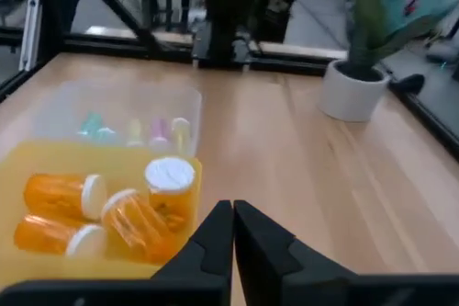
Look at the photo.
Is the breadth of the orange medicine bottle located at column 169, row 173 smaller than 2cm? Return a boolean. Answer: false
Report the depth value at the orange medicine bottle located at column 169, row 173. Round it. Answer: 28cm
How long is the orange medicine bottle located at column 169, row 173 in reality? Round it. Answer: 7cm
